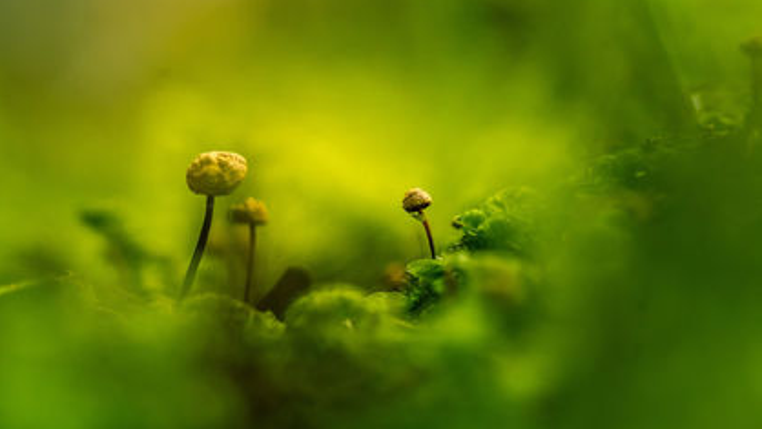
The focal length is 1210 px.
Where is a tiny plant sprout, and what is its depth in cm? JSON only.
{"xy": [210, 185], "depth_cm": 11.2}
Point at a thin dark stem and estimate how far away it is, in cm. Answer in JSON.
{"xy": [199, 247], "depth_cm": 11.2}
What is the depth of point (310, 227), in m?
0.137
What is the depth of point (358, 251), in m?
0.133
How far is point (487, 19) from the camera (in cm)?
14.6
